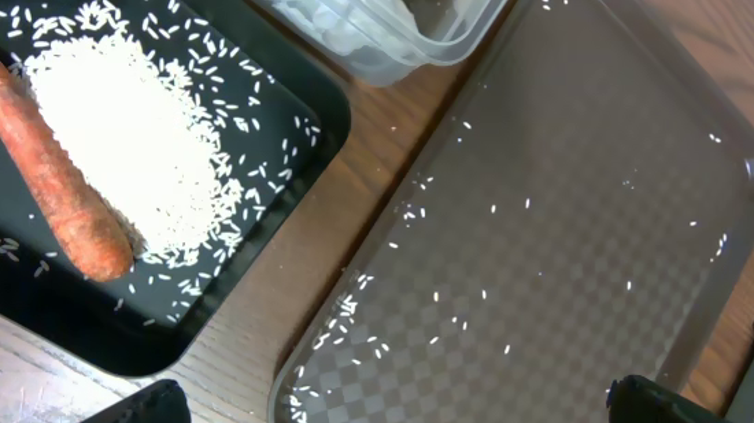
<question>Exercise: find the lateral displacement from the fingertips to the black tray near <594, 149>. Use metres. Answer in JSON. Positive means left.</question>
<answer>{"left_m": -0.154}</answer>
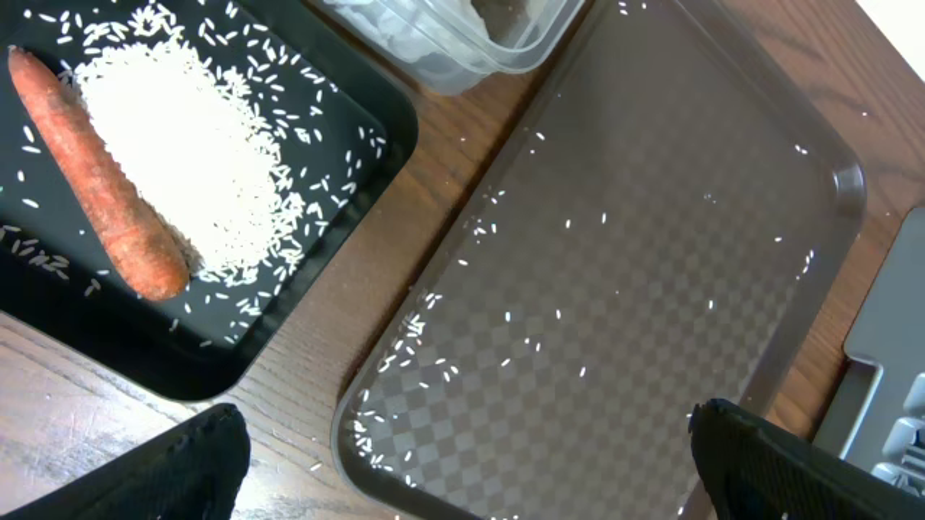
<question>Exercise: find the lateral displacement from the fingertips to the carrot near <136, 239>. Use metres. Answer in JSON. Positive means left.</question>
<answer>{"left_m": 0.154}</answer>
